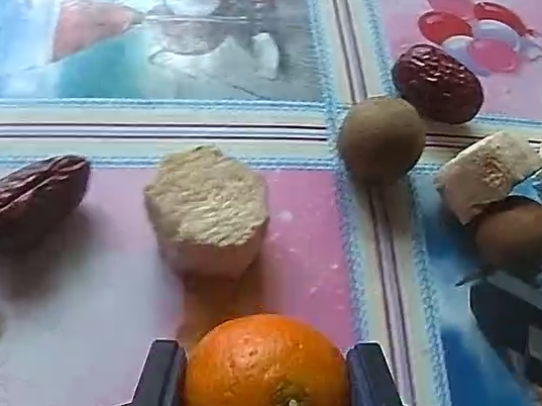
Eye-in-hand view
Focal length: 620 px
1. Suppose the camera faces due south. Is the brown round fruit at (430,77) on the east or west side of the beige crumbly chunk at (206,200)? Answer in JSON.
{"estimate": "west"}
2. With x counting up from the image's left edge, would assigning the brown round fruit at (430,77)'s x to the beige crumbly chunk by mistake give an x that is too small or too large? Answer in JSON.
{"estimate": "too large"}
